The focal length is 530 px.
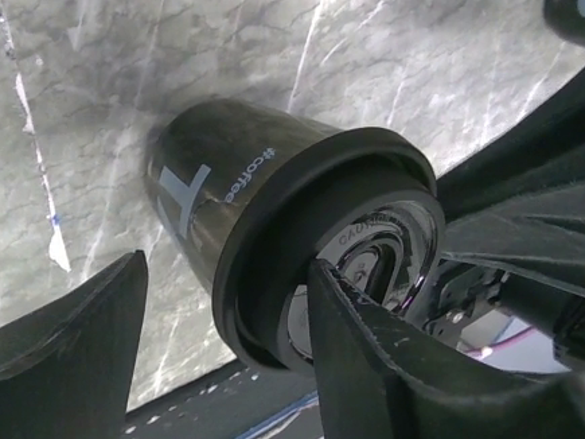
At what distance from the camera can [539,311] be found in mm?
438

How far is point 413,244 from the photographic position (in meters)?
0.175

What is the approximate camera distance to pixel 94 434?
0.098m

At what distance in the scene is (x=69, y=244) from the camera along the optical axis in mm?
217

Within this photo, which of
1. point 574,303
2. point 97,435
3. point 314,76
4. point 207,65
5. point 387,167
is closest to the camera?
point 97,435

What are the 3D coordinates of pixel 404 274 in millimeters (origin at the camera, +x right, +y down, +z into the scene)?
(37, 18, 180)

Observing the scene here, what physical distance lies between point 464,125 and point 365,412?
1.013 feet

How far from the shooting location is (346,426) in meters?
0.093

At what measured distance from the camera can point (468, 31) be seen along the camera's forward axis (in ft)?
1.036

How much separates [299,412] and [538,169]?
26.9 cm

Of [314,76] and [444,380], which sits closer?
[444,380]

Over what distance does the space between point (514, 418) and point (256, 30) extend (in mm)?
211

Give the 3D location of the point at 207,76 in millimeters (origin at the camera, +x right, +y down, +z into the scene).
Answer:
(-37, -62, 222)

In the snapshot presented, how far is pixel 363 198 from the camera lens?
149 millimetres

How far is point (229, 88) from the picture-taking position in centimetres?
23.2

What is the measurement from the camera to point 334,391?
105mm

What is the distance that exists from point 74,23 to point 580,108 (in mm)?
172

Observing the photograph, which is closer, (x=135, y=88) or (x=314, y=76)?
(x=135, y=88)

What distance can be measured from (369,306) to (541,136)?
0.109 metres

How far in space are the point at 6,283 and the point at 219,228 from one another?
110mm

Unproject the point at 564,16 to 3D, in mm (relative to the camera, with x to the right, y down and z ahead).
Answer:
(170, -127, 340)

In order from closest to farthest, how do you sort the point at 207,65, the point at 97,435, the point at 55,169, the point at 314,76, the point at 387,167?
1. the point at 97,435
2. the point at 387,167
3. the point at 55,169
4. the point at 207,65
5. the point at 314,76

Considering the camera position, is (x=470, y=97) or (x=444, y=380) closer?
(x=444, y=380)
